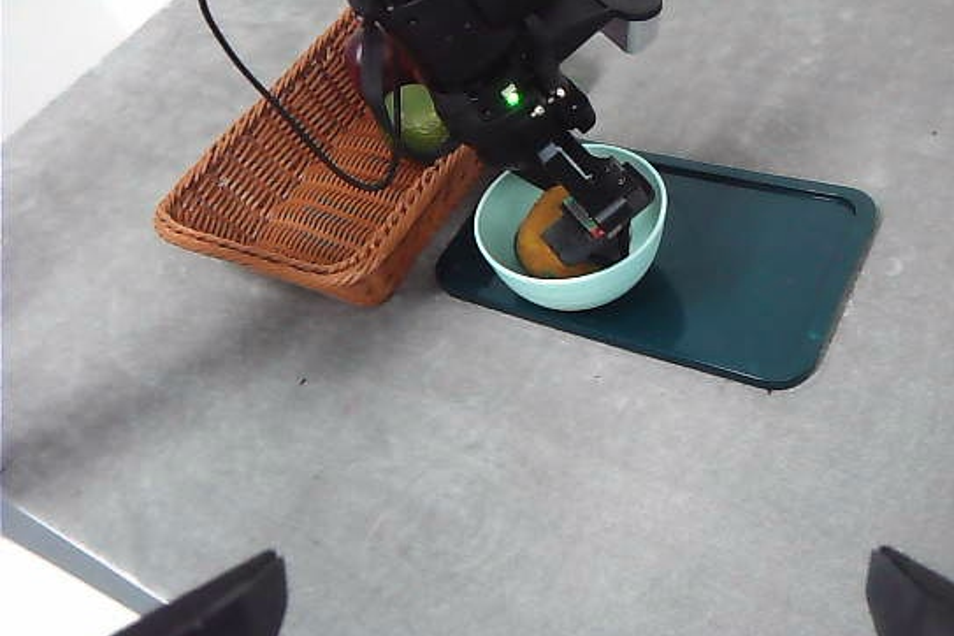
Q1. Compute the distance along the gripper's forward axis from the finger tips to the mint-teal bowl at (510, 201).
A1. 16.1 in forward.

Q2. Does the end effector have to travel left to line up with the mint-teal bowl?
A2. Yes

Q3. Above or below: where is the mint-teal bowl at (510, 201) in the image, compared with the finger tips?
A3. Above.

